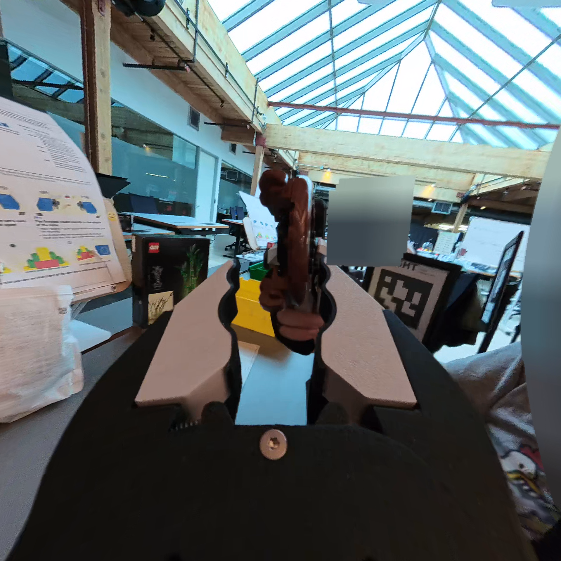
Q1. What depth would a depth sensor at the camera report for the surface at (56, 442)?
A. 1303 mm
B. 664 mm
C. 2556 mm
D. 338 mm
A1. D

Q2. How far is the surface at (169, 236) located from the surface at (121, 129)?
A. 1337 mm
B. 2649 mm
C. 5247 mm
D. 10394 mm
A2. C

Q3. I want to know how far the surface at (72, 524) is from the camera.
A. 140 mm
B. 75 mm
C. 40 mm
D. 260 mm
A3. C

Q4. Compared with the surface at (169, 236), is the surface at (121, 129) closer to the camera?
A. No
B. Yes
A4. A

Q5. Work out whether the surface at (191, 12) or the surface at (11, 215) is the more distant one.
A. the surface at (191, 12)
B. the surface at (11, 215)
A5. A

